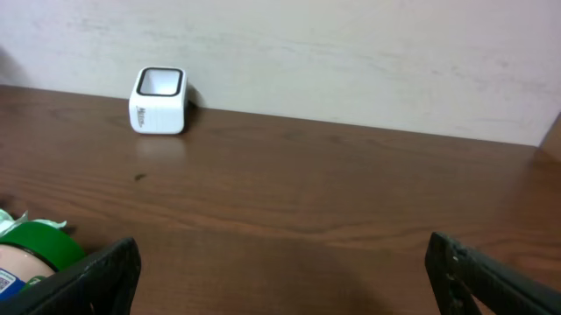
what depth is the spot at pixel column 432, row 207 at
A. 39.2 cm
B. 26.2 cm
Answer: A.
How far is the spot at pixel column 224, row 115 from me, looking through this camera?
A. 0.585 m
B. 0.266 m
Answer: A.
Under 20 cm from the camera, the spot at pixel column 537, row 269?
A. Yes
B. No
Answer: B.
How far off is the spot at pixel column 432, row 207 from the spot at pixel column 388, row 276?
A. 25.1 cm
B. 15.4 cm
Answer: B.
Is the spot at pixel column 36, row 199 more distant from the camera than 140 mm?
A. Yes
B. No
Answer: A.
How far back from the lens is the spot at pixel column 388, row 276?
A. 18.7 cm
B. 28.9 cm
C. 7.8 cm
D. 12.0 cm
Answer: B.
